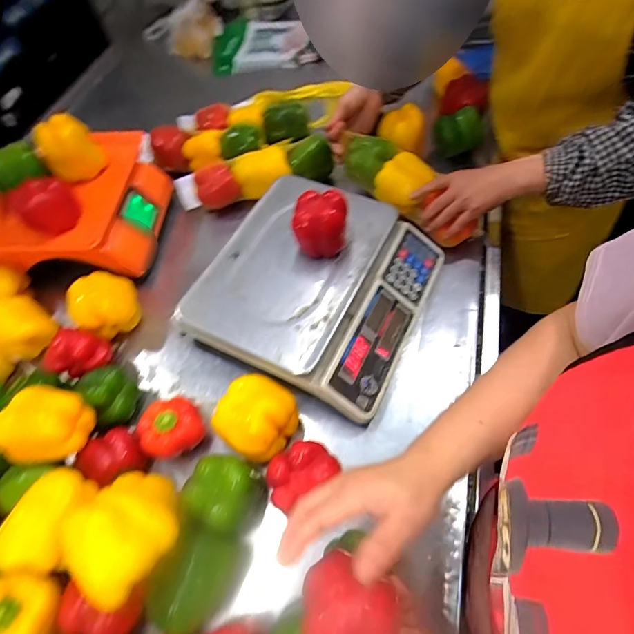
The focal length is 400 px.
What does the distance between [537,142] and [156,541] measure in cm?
84.4

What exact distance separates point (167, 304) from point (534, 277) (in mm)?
849

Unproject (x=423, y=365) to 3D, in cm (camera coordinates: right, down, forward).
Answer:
(16.3, 7.5, 60.8)

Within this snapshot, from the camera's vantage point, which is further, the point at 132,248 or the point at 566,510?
the point at 132,248

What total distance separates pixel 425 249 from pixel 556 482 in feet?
1.537

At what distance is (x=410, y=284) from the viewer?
24.65 inches

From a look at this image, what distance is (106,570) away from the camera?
0.357 meters

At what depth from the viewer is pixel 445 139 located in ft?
2.598

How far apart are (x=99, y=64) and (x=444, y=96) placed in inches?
39.76

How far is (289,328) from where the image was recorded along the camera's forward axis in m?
0.533

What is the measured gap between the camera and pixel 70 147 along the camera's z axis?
0.618 m

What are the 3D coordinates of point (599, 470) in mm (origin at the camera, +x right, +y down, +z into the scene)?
(154, 84, 217)

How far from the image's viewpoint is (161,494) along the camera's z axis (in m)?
0.435

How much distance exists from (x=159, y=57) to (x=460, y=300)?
3.142 feet

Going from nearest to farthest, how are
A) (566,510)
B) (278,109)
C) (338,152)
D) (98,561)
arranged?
1. (566,510)
2. (98,561)
3. (338,152)
4. (278,109)

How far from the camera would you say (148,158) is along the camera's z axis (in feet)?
2.491

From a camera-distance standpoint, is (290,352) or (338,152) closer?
(290,352)

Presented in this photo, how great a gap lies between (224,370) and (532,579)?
1.582 ft

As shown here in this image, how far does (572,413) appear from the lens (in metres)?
0.252

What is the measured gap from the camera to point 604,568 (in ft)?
0.640

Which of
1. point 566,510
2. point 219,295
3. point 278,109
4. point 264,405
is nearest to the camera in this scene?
point 566,510

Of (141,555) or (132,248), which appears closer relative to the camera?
(141,555)

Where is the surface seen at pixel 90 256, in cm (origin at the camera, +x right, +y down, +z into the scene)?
(-36.8, -9.8, 64.2)
